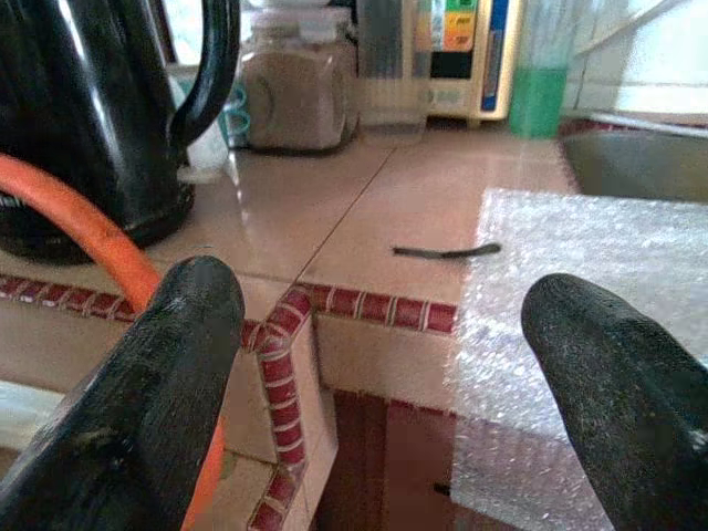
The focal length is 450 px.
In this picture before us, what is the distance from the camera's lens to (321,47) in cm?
45.3

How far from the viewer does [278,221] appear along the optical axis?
1.207ft

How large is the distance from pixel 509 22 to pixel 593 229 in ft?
1.02

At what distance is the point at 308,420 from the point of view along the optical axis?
0.29 meters

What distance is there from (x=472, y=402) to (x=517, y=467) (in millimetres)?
72

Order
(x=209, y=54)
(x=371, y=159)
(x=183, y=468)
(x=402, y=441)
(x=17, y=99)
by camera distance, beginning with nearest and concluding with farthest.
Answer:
(x=183, y=468)
(x=17, y=99)
(x=209, y=54)
(x=402, y=441)
(x=371, y=159)

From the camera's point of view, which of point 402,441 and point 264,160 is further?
point 264,160

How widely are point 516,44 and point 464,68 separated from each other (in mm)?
61

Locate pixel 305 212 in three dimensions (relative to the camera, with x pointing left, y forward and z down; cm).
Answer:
(4.6, 38.1, -4.5)

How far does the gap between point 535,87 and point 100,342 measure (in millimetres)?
510

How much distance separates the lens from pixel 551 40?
0.49 meters

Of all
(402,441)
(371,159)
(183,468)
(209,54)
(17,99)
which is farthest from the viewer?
(371,159)

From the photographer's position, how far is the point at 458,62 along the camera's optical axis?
531mm

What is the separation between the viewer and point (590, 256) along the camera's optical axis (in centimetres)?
28.1

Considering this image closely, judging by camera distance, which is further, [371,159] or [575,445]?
[371,159]

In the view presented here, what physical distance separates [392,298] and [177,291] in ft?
0.65

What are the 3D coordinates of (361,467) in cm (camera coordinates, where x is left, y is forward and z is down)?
(-0.1, 41.0, 18.7)

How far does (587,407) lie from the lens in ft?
0.26

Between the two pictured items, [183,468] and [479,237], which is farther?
[479,237]

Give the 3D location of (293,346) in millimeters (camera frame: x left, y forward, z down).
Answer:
(38, 253, 46)

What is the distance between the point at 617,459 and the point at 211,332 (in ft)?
0.23

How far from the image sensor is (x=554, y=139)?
54.6cm

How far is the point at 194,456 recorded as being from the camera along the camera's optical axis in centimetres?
7.3
